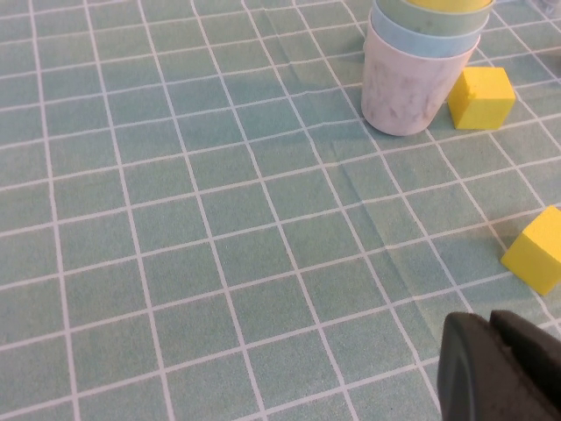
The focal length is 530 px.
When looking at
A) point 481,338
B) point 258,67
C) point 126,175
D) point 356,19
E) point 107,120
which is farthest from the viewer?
point 356,19

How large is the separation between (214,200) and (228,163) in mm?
36

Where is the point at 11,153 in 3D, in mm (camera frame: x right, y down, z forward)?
(-197, -46, 391)

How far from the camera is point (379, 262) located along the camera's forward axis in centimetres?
35.5

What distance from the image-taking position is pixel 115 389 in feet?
0.973

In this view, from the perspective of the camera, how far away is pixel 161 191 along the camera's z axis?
14.89 inches

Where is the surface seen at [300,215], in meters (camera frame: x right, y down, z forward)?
(0.012, -0.001, 0.374)

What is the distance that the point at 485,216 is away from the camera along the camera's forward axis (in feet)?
1.259

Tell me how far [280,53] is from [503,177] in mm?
216

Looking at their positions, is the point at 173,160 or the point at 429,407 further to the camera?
the point at 173,160

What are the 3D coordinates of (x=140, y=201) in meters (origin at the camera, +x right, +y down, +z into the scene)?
(-0.099, -0.011, 0.372)

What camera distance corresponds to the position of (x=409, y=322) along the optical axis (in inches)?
13.04

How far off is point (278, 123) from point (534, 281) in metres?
0.217

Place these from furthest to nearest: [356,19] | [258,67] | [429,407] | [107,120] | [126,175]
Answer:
[356,19], [258,67], [107,120], [126,175], [429,407]

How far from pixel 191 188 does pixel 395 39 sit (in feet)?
0.559

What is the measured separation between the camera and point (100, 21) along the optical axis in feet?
1.599

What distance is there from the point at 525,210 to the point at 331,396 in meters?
0.202

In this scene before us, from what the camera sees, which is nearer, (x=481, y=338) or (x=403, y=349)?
(x=481, y=338)

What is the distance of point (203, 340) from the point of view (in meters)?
0.316

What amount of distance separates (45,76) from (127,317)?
23.5cm

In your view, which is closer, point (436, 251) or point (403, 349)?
point (403, 349)

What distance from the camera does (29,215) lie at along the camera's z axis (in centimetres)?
36.0

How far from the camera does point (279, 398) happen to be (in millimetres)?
299
